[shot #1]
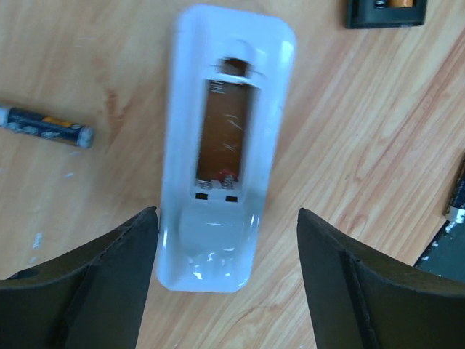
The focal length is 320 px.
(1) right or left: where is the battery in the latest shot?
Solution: Left.
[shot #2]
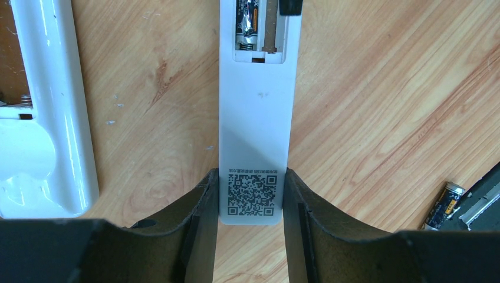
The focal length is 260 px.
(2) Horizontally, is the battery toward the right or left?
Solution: Right.
